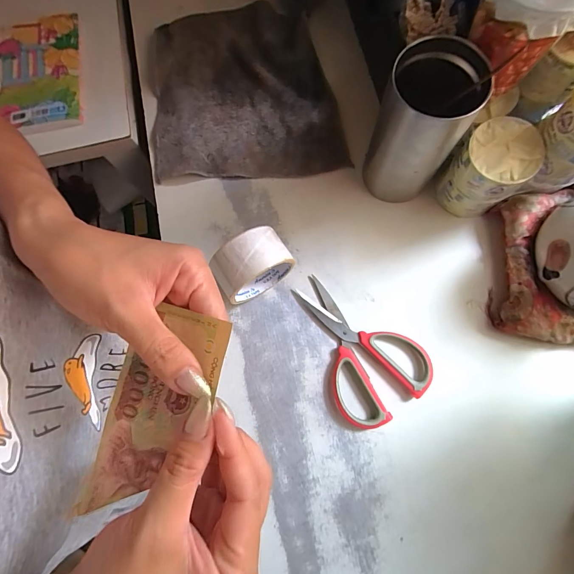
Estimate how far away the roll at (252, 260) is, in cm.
38.6
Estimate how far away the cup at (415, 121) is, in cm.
37.4
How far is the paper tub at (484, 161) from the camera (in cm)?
39.5
